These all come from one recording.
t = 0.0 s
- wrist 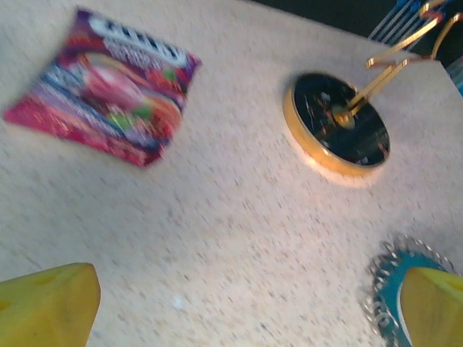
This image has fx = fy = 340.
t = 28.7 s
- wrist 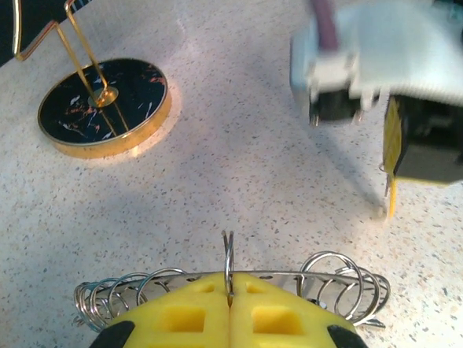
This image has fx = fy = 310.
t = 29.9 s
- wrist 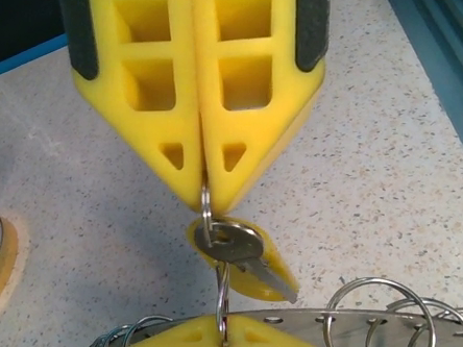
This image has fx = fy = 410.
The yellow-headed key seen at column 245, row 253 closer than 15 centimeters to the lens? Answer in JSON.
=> {"value": true}
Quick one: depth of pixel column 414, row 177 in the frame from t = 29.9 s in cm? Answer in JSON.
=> {"value_cm": 27.9}
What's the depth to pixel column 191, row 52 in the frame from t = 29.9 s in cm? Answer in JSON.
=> {"value_cm": 7.7}
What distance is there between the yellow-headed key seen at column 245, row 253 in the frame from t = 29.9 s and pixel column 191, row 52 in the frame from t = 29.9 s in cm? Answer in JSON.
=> {"value_cm": 4.7}
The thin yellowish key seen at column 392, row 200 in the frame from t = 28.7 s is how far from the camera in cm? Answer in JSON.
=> {"value_cm": 25.4}
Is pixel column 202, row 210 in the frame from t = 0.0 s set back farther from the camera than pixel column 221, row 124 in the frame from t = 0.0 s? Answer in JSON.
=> {"value": false}
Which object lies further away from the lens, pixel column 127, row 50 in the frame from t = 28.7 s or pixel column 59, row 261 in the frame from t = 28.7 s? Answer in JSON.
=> {"value": "pixel column 127, row 50 in the frame from t = 28.7 s"}
